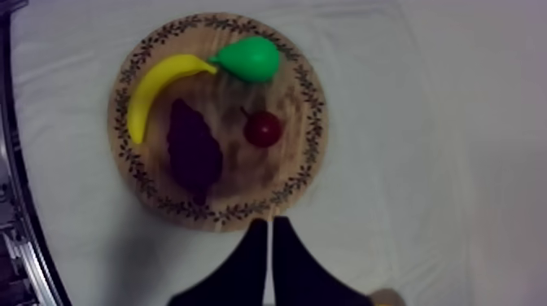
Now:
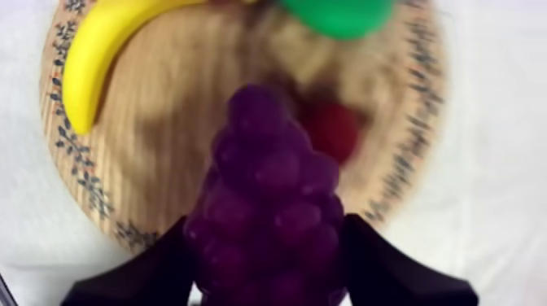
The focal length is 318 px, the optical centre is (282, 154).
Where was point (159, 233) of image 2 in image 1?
[183, 200]
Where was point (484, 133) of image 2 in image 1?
[356, 117]
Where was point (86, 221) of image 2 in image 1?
[134, 205]
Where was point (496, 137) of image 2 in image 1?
[365, 118]
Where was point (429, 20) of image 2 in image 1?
[303, 64]
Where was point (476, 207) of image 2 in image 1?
[369, 163]
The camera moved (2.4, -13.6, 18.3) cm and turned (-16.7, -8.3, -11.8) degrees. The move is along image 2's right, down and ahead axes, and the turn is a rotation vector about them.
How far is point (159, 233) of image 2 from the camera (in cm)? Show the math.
Match in image 1: (183, 200)
Lens distortion: too large to triangulate
Estimated depth ~ 21.6 cm
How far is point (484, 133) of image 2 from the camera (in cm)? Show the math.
Match in image 1: (356, 117)
Lens distortion: too large to triangulate
Estimated depth ~ 23.4 cm
